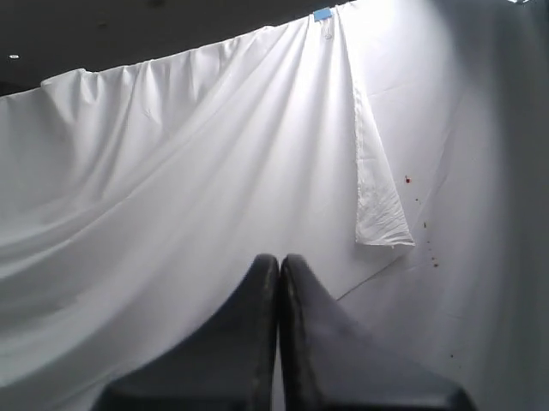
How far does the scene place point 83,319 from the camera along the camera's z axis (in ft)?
4.35

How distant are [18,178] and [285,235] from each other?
0.89 meters

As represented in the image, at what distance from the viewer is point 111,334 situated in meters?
1.31

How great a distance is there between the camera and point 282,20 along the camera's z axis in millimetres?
1268

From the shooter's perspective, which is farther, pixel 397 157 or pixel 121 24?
pixel 121 24

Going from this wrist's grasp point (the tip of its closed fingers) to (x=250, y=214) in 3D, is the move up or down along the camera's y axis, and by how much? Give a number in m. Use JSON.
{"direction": "down", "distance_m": 0.044}

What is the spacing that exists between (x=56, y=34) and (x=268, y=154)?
2369mm

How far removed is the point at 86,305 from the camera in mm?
1335

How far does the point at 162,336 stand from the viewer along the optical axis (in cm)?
128.4

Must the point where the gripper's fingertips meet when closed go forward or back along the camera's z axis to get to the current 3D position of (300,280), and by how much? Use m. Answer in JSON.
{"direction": "back", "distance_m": 0.021}

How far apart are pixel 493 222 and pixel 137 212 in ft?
3.32

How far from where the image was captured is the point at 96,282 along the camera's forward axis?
1339mm

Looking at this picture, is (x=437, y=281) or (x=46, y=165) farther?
(x=46, y=165)

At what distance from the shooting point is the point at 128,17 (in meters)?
2.77

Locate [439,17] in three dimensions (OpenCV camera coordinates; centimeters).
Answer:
(45.4, -46.7, 116.8)

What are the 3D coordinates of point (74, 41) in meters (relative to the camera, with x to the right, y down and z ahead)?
(-1.328, -0.977, 2.843)

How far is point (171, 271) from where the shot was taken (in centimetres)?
127.4

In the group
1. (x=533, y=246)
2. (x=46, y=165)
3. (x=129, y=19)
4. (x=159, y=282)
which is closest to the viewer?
(x=533, y=246)

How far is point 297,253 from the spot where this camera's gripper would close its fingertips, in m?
1.11

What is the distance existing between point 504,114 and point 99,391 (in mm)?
1436

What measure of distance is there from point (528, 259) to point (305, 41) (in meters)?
0.84

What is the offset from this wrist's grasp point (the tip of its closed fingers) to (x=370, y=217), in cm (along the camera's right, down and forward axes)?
(26.2, 4.6, 103.7)

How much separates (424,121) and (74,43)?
2.54 metres

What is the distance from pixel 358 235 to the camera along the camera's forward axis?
3.827 feet

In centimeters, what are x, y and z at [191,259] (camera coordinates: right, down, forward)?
(-24.4, 21.5, 126.4)

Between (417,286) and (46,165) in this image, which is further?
(46,165)

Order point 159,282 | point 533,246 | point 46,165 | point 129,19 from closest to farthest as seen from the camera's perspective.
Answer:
point 533,246 < point 159,282 < point 46,165 < point 129,19
